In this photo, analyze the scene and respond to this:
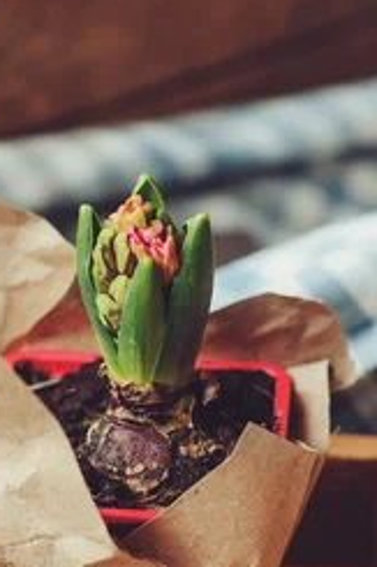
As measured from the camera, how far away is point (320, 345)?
679 millimetres

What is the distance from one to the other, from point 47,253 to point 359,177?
354 mm

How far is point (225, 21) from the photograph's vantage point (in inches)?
39.6

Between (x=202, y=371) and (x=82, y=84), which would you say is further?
(x=82, y=84)

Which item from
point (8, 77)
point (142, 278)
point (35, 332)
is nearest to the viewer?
point (142, 278)

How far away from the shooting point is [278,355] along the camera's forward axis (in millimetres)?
686

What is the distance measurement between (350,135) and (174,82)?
0.35 ft

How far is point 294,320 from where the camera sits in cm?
68

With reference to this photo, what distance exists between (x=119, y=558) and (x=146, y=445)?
53mm

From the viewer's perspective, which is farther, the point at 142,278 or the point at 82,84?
the point at 82,84

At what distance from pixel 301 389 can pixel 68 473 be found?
0.11 m

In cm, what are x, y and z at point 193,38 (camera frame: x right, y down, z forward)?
(0, -14, 100)

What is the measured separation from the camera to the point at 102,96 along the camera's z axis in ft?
3.22

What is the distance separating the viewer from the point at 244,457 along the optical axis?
59cm

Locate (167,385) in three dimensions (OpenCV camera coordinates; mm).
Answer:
(-7, 36, 629)

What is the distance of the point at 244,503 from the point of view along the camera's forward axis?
60 centimetres

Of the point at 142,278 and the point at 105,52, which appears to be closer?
the point at 142,278

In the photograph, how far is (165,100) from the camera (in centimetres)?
102

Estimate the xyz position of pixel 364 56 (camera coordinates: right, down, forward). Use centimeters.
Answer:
(11, -14, 109)

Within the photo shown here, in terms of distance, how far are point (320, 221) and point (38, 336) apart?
31cm

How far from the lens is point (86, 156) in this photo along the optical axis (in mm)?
916

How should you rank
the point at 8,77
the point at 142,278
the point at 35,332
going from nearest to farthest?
the point at 142,278, the point at 35,332, the point at 8,77

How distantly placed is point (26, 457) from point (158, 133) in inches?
14.7
